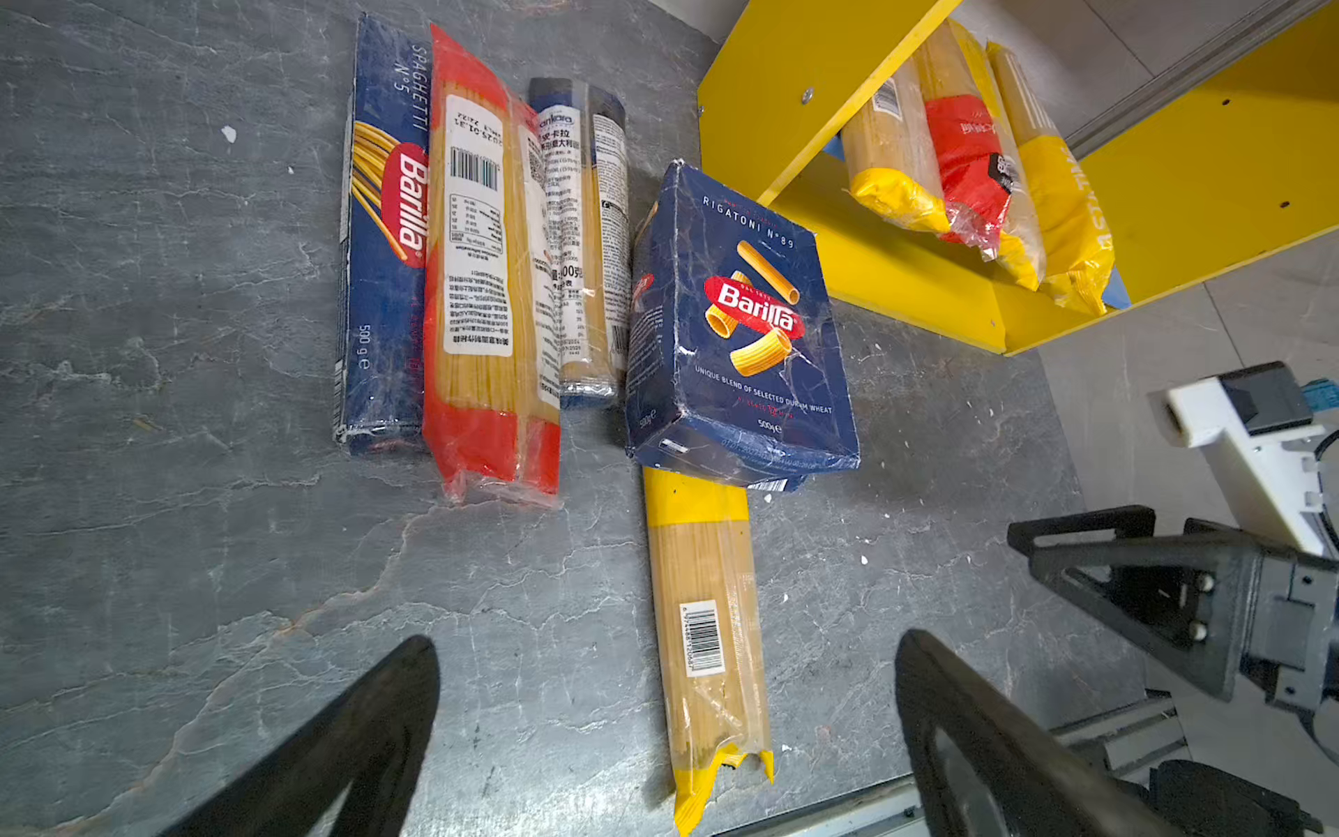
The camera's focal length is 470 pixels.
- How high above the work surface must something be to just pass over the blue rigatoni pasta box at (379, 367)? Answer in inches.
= 1.6
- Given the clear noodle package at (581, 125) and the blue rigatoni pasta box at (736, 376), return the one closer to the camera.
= blue rigatoni pasta box
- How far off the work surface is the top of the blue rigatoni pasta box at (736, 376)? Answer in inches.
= 3.9
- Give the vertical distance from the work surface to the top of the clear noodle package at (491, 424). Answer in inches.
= 2.4
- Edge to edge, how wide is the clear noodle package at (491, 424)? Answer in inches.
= 2.8
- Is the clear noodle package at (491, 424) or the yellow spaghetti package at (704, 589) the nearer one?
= clear noodle package
